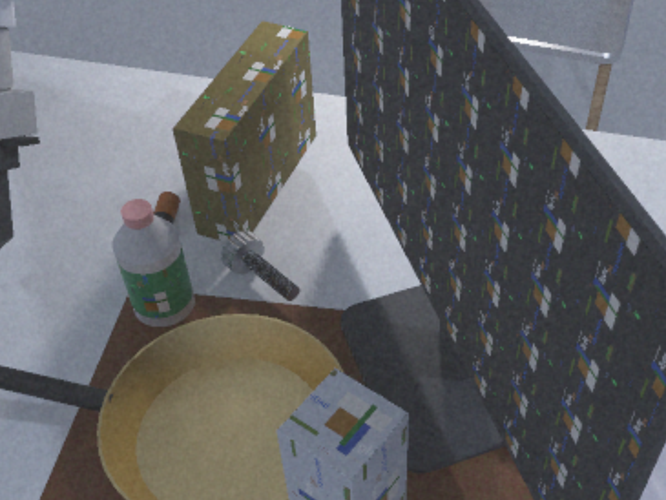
1. Measure the box at (x=247, y=132) to the pan at (x=190, y=415), straight line. A rough figure will do. Don't use digits.
Thirty-one centimetres.
2. Tell me whether the pan at (x=190, y=415) is closer to the camera than the surface at (x=261, y=216). Yes or no?
Yes.
3. What is the depth value of the bottle at (x=152, y=265)? A rough figure will do. Don't use digits.
Ninety-two centimetres.
4. the camera and the box at (x=247, y=132) less than 74 centimetres apart? Yes or no?
No.
